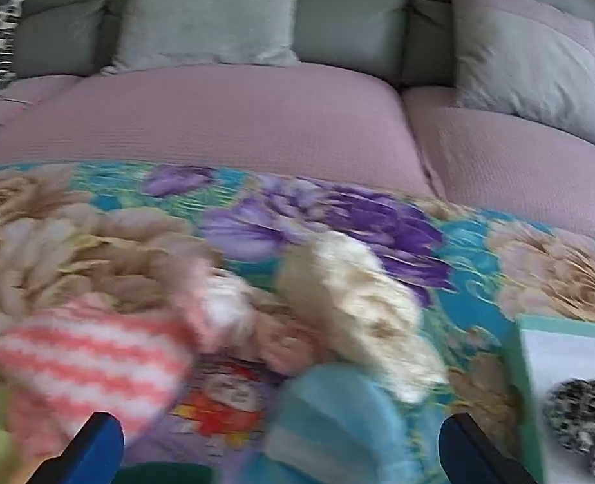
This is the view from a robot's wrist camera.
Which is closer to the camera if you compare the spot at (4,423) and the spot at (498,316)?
spot at (4,423)
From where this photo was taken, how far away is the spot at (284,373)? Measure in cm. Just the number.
19.2
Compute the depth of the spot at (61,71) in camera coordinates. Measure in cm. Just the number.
91.2
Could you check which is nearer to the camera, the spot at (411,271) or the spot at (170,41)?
spot at (411,271)
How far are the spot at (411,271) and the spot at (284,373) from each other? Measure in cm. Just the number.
15.0
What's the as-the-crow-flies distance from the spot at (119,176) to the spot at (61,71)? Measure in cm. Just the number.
83.1
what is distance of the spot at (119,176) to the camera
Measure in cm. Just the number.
38.5
